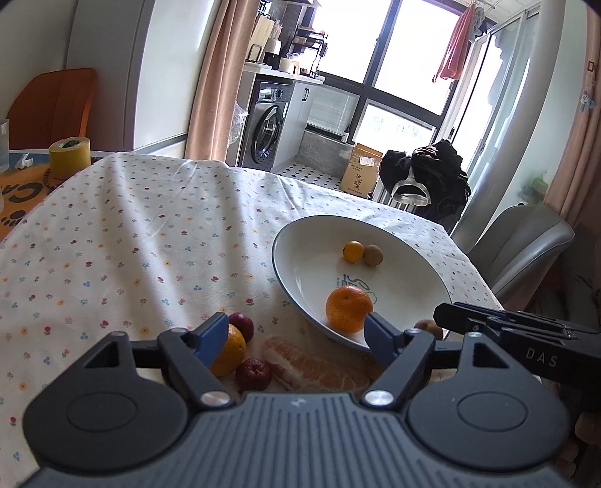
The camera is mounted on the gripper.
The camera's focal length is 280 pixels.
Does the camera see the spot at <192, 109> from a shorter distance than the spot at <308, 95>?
Yes
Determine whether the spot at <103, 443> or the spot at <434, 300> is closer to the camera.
spot at <103, 443>
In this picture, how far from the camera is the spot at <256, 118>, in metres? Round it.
1.6
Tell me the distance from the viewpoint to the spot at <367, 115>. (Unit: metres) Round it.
2.5
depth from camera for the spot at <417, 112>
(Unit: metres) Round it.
2.3
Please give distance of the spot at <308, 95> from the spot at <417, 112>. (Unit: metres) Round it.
1.1
